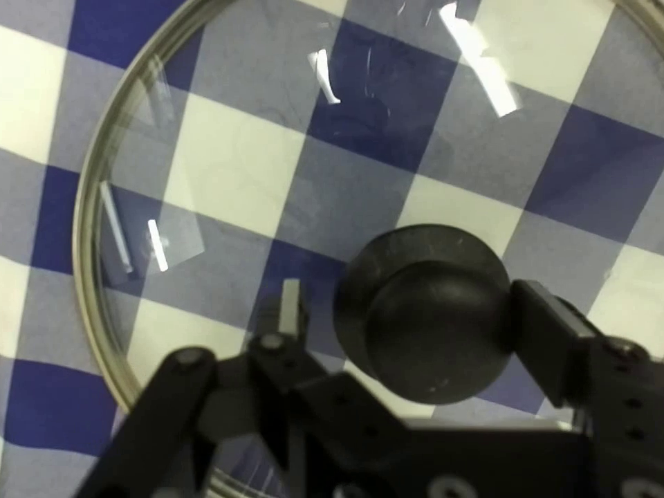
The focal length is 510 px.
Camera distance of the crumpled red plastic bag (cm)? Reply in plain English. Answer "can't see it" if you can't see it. can't see it
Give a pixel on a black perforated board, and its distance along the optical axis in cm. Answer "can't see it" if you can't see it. can't see it
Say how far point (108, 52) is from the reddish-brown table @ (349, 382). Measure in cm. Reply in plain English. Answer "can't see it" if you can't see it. can't see it
